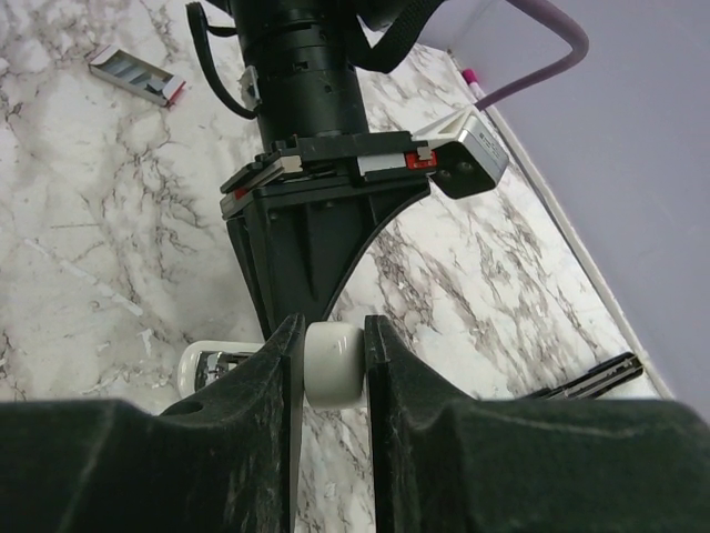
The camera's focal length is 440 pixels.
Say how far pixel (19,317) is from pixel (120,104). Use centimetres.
21.5
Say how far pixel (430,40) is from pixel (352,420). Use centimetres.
72.1
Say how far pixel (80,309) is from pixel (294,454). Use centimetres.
23.5
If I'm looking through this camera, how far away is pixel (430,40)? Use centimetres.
79.3
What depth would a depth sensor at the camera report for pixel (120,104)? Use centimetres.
38.6
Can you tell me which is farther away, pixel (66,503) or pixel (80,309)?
pixel (80,309)
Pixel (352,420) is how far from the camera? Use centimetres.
32.1
